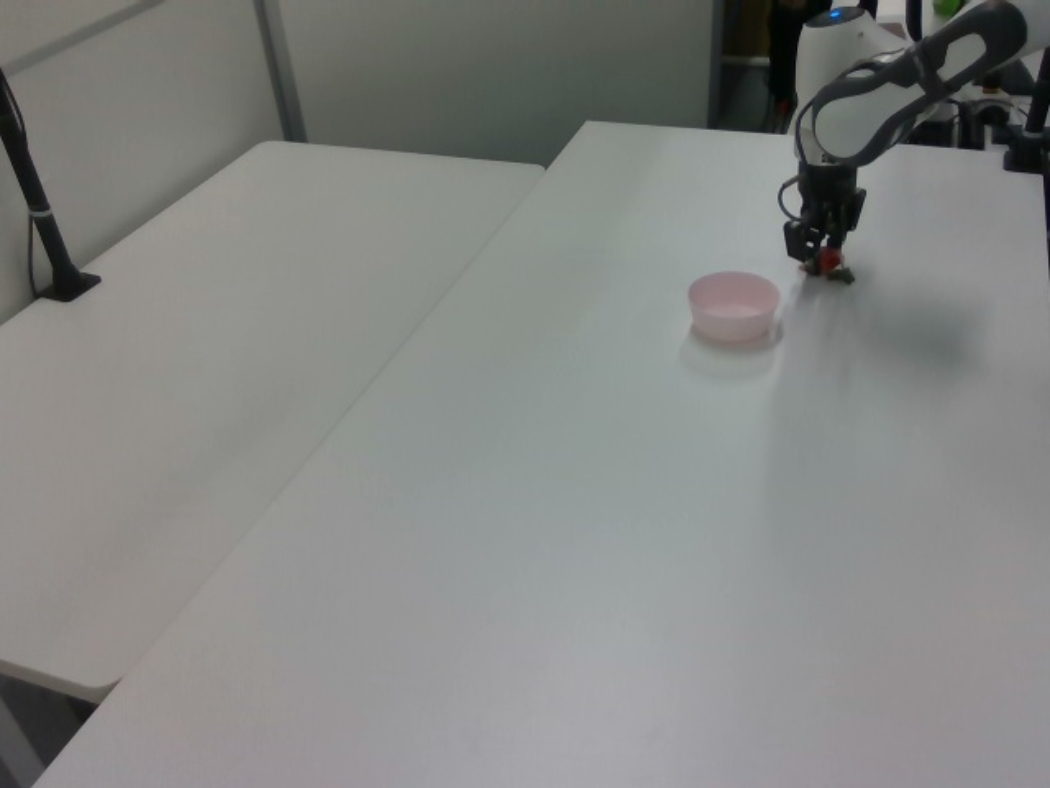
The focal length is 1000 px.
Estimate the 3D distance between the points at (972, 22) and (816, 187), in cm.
33.6
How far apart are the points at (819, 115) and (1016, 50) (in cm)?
21.3
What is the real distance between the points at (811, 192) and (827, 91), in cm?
20.4
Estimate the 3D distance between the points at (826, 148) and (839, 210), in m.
0.218
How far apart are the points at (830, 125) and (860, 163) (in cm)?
6.2
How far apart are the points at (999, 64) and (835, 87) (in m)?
0.174
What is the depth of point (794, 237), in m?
1.336
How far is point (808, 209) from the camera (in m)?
1.329
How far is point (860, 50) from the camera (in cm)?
117.0
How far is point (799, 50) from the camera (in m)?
1.211
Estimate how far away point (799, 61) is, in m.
1.216
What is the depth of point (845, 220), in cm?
136.5
